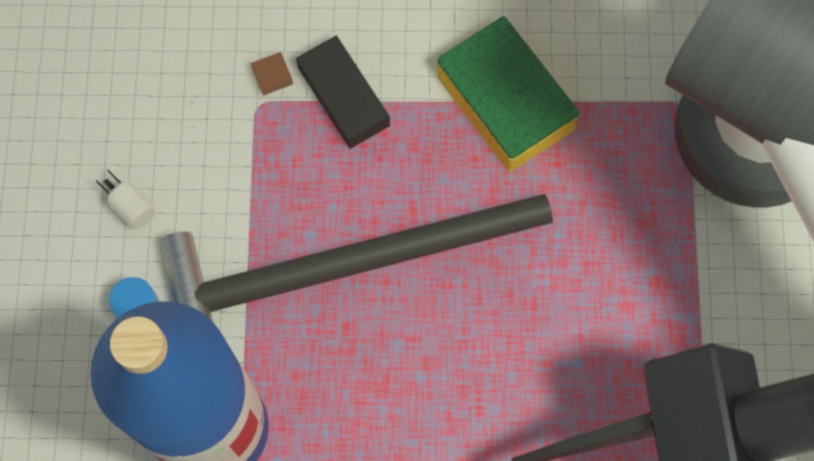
### Could you tell me how far apart the bottle near (178, 386) and the charger near (129, 203) really are (m)? Roughly is fine. Return JSON.
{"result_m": 0.32}

### depth from camera for the sponge near (507, 93)
Use m. Roughly is fine. Return JSON.
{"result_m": 1.15}

### Distance of pixel (685, 118) from the lens (m)? Roughly is fine. Return JSON.
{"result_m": 1.14}

### Could you check which is nearer to the camera, the bottle near (178, 386) or the charger near (129, 203)? Return JSON.
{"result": "bottle"}

### Work out which of pixel (807, 172) and the box near (343, 91) is closer to the camera. Return JSON.
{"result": "pixel (807, 172)"}

### What's the camera depth reading for pixel (478, 151) (m)? Roughly is fine. Return JSON.
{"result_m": 1.17}

